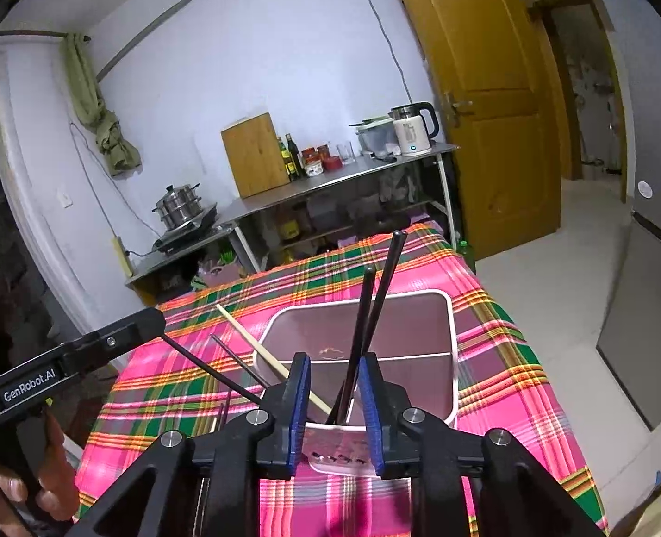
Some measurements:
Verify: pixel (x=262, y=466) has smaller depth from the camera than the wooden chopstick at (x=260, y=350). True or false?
true
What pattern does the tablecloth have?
It has a bright plaid pattern of pink, green, yellow and white.
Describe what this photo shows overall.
A gripper with dark jaws reaches over a cloth-covered table holding a divided plastic container and several sticks. Behind it, a metal counter along a white wall holds kitchen items such as a kettle, a pot, bottles and a wooden board. An open wooden door and a pale tiled floor are on the right.
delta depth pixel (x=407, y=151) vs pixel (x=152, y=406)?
0.804 m
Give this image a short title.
Gripper over a kitchen table
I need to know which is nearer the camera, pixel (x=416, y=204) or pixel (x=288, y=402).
pixel (x=288, y=402)
